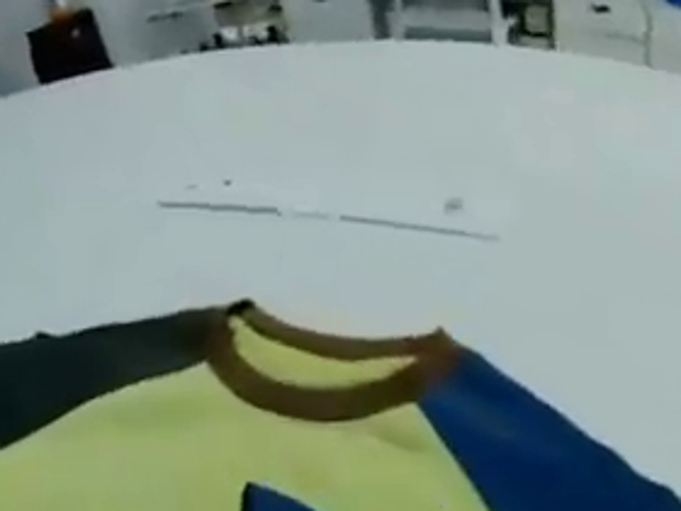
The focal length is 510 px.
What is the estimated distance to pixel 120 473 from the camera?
21.1 cm

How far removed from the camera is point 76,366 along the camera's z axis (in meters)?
0.278

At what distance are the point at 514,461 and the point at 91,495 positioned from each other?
0.640ft

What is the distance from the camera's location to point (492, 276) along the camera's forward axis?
317mm

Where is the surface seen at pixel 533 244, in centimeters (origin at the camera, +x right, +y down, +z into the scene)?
(13.4, -1.2, 34.1)

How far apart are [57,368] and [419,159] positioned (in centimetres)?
34.1

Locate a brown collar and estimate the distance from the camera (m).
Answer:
(322,378), 0.254 m

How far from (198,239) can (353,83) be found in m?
0.376

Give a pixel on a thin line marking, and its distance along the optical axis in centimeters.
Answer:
(344, 217), 38.8 centimeters

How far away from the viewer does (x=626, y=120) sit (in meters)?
0.520

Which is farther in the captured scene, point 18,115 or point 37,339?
point 18,115

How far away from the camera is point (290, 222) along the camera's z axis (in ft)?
1.284

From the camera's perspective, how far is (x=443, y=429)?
222mm

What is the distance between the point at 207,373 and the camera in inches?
10.34

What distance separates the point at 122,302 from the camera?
0.332 meters

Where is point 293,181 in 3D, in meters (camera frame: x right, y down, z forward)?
(-0.040, -0.065, 0.448)

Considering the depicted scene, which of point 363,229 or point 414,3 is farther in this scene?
point 414,3

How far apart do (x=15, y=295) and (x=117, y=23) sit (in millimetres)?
2593

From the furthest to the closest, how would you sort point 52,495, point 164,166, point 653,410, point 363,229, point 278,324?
point 164,166
point 363,229
point 278,324
point 653,410
point 52,495
